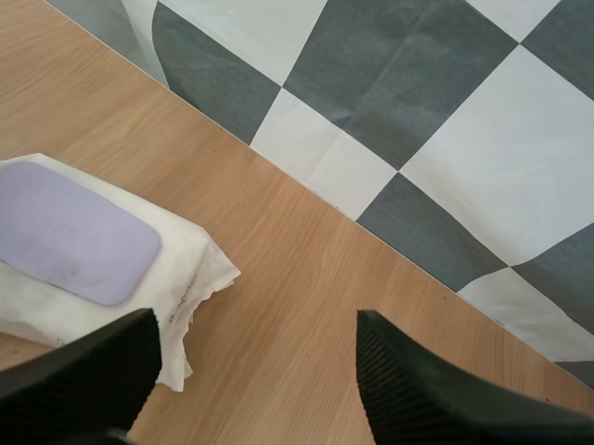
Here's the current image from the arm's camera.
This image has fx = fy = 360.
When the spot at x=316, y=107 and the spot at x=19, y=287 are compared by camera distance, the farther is the spot at x=316, y=107.
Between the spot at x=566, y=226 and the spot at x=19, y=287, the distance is 16.9 inches.
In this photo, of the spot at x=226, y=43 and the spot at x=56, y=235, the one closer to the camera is the spot at x=56, y=235.
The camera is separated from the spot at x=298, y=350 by 13.1 inches.
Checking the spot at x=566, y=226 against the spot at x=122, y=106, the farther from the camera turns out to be the spot at x=122, y=106.
